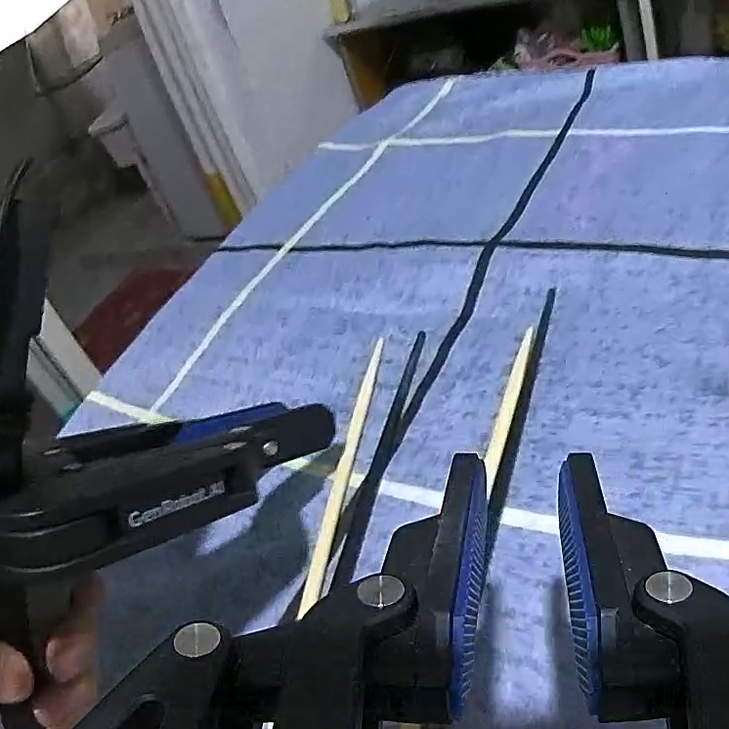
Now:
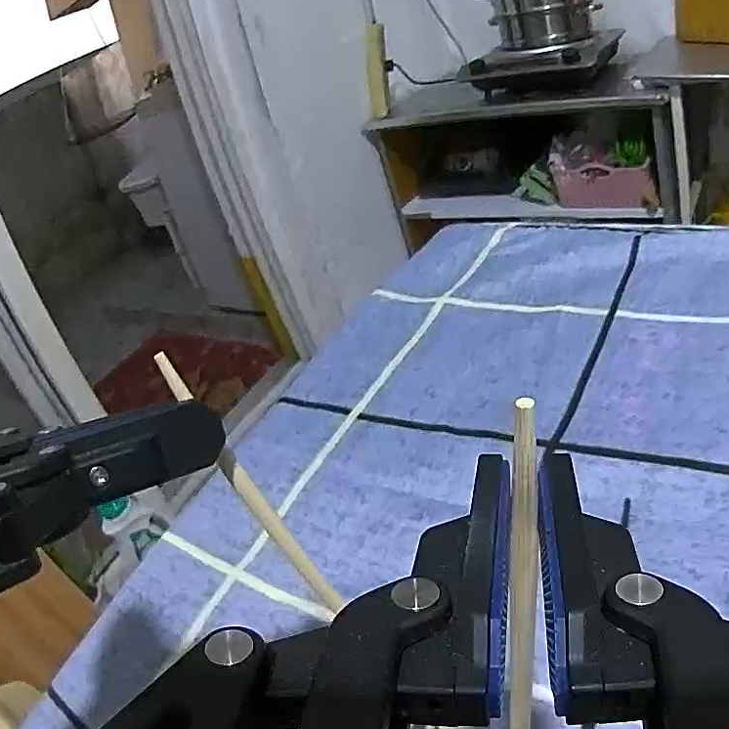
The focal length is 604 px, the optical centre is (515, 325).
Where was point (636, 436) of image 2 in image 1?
[587, 229]
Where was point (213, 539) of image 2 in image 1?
[132, 389]
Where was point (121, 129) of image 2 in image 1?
[88, 76]
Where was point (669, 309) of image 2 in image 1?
[624, 125]
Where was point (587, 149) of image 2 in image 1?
[553, 37]
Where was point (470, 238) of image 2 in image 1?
[419, 92]
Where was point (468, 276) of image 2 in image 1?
[415, 121]
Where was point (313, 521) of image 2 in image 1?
[230, 352]
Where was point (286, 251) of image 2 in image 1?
[251, 162]
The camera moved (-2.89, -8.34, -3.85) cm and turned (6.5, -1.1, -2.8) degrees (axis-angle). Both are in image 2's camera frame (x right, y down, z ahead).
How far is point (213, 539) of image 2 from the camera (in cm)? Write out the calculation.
In image 1: (132, 389)
Lens distortion: too large to triangulate
Depth by eye ≈ 35.6 cm
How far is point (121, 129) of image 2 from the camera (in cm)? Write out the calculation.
In image 1: (88, 76)
Lens distortion: too large to triangulate
Depth by eye ≈ 253.4 cm
